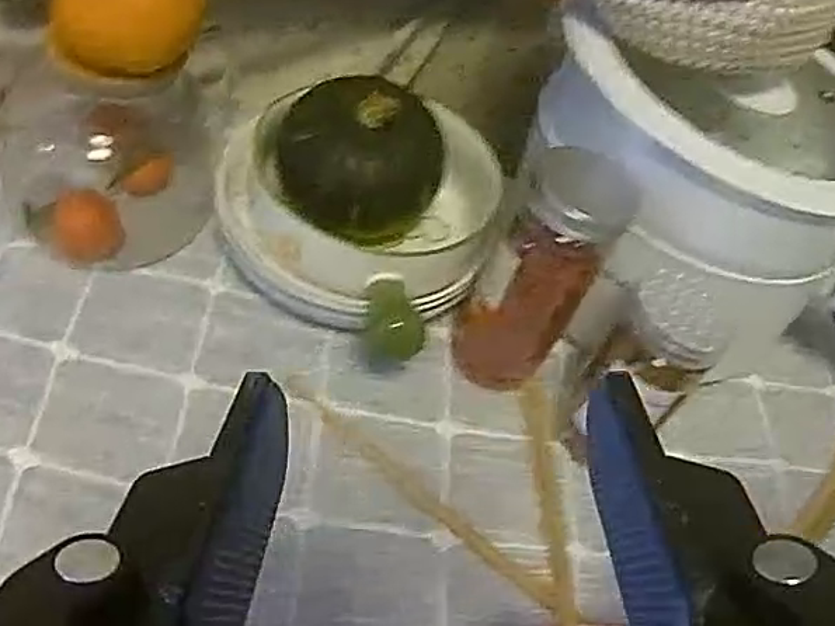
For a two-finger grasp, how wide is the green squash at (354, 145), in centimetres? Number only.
10.0
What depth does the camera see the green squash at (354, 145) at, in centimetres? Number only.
48.5
